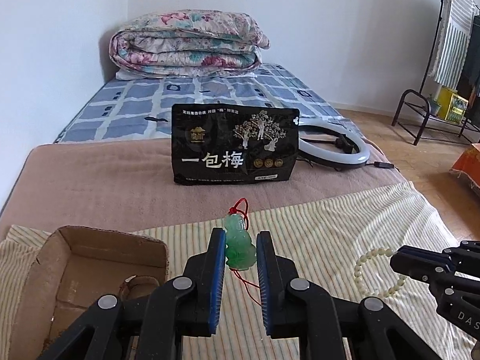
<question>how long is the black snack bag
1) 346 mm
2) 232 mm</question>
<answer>2)</answer>
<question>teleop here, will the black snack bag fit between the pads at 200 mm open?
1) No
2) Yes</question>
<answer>2)</answer>
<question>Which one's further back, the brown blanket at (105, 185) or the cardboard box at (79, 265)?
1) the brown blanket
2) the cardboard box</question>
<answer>1)</answer>
